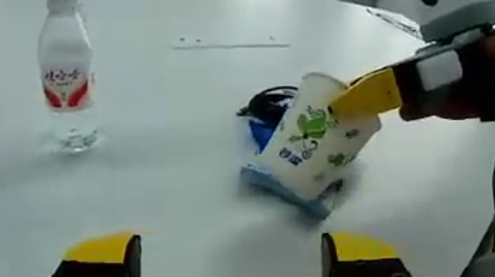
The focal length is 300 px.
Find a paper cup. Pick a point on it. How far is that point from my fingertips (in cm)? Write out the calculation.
Where the fingertips would meet: at (227, 221), depth ≈ 12.4 cm
Paper cup: at (310, 150), depth ≈ 19.6 cm
Ahead = object depth - fingertip depth = 19.6 - 12.4 = 7.2 cm
Right of the fingertips ≈ 5.5 cm
Down from the fingertips ≈ -2.1 cm
Total distance = √(ahead² + right² + down²) = √(7.2² + 5.5² + (-2.1)²) = 9.3 cm
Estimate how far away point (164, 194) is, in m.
0.274
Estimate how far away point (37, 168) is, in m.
0.256
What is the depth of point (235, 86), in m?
0.472
